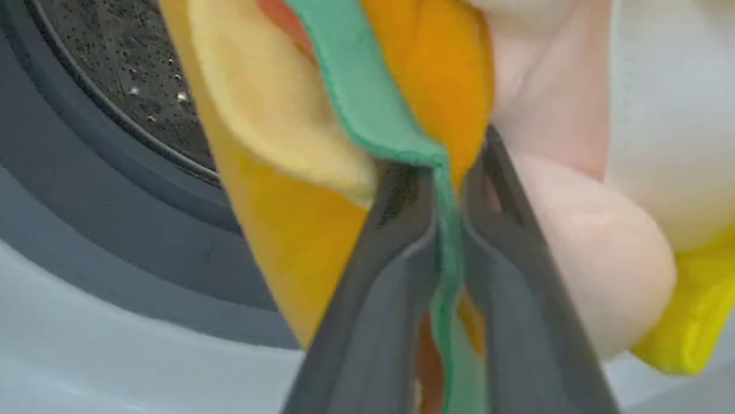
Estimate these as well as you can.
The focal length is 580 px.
Distance of the spot at x=12, y=341 from the lens? Roughly is fine. -> ~0.30 metres
Can you tell how far the spot at x=570, y=128 is from the camera? Roughly is fine. -> ~0.09 metres
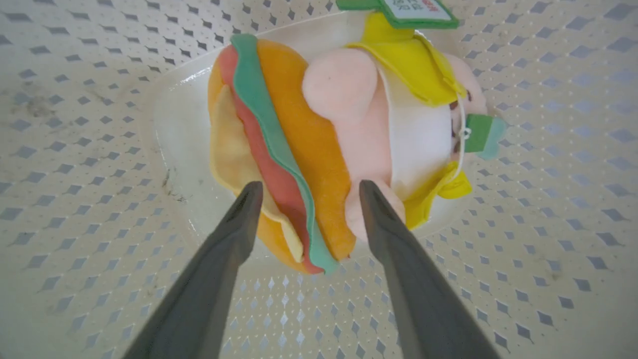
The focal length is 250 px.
Distance of the spot at x=491, y=194 from the lens? Roughly is fine. -> ~0.18 metres
Can you tell how far the basket floor located at x=100, y=150 is from the camera? Roughly is fine. -> ~0.15 metres
